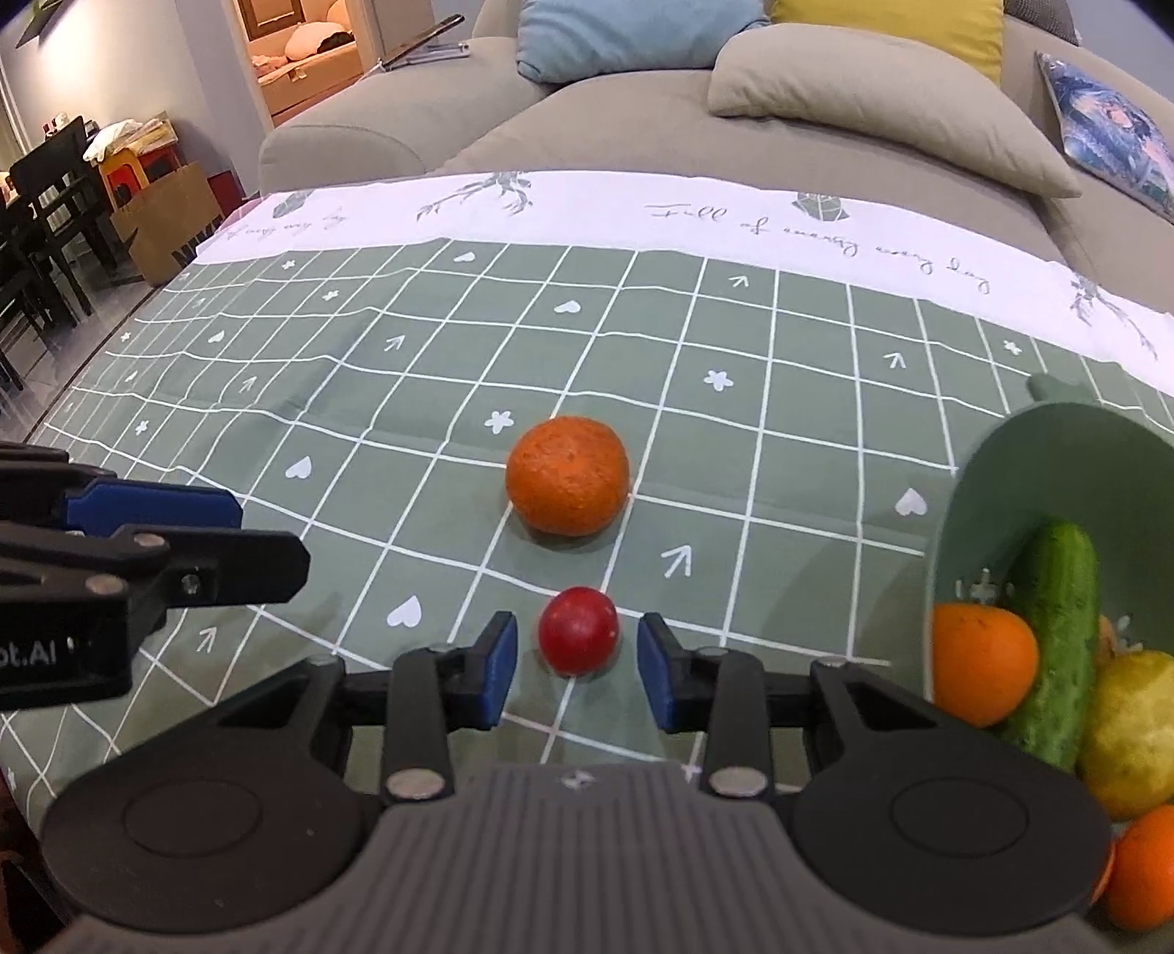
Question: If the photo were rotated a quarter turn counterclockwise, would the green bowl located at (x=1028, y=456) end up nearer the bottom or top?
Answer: top

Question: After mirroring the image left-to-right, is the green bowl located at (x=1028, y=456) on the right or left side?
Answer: left

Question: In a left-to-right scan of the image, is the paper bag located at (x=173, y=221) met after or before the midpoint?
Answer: before

